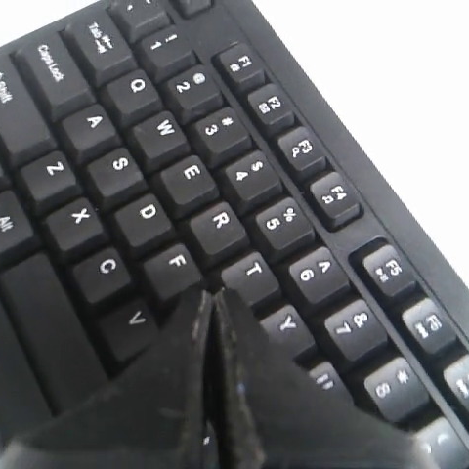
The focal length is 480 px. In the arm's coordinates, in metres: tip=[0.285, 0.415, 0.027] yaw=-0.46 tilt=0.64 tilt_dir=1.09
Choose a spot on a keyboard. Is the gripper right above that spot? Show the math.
Keyboard: pixel (144, 150)
Going straight down, the gripper lands at: (208, 350)
Error right in the picture ≈ -0.022 m
Error up in the picture ≈ 0.062 m
Picture right, in the arm's axes = (cos(yaw), sin(yaw)) = (cos(-0.46), sin(-0.46)) = (0.896, -0.444)
Picture up, in the arm's axes = (-sin(yaw), cos(yaw)) = (0.444, 0.896)
Move = error right × picture right + error up × picture up = -0.022 × (0.896, -0.444) + 0.062 × (0.444, 0.896) = (0.008, 0.065) m
Goal = tip + move = (0.285, 0.415) + (0.008, 0.065) = (0.293, 0.480) m
Length of the move = √(0.008² + 0.065²) = 0.065 m
Lined up (within 0.02 m)? 0.065 ≥ 0.02, so no
